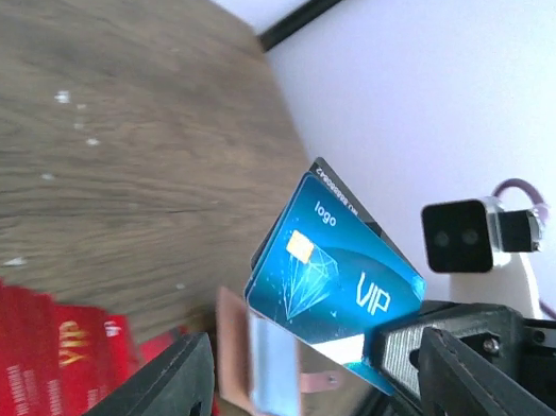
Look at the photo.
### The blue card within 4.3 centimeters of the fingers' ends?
No.

